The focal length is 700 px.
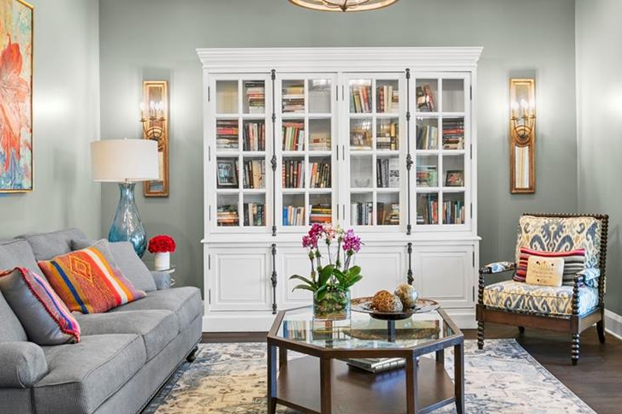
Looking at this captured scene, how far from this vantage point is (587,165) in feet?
18.0

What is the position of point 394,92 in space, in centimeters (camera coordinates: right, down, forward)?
(68, -92, 553)

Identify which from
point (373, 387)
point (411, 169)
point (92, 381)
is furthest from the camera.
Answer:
point (411, 169)

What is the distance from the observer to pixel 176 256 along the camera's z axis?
586 centimetres

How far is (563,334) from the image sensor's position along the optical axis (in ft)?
16.7

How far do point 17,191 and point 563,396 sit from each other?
3348mm

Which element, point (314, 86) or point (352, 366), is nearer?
point (352, 366)

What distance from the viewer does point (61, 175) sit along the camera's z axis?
5.04 meters

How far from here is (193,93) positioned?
5796mm

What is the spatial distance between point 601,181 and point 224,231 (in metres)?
2.97

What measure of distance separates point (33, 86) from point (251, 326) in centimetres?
239

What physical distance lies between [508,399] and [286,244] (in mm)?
2343

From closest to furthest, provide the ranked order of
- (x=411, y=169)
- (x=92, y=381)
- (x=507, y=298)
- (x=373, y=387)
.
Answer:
(x=92, y=381), (x=373, y=387), (x=507, y=298), (x=411, y=169)

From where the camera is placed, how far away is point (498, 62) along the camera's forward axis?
5656mm

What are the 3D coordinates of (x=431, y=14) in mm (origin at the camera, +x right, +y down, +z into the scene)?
(1011, -1603, 5656)

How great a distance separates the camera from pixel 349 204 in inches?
220

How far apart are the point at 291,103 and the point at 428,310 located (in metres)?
2.39

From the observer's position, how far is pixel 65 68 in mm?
5154

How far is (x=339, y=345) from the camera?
316 centimetres

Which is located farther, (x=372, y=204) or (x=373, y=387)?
(x=372, y=204)

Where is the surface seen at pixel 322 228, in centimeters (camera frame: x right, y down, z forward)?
(8, 12, 418)

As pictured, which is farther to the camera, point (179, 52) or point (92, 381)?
point (179, 52)

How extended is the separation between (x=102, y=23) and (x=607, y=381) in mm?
4663
